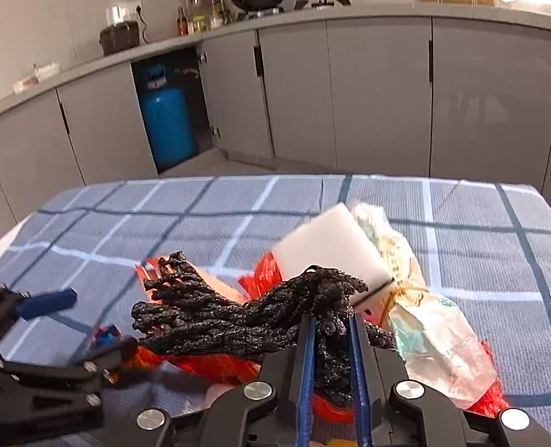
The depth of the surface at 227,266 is 34 cm.
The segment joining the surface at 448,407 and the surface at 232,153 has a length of 199 cm.
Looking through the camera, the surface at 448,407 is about 6 cm away.
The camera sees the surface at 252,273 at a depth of 33 cm.
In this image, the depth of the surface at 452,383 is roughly 13 cm.
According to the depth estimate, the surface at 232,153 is 198 cm from the camera.
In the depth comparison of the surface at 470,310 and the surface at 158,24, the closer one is the surface at 470,310.
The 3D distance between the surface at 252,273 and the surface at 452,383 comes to 22 cm.
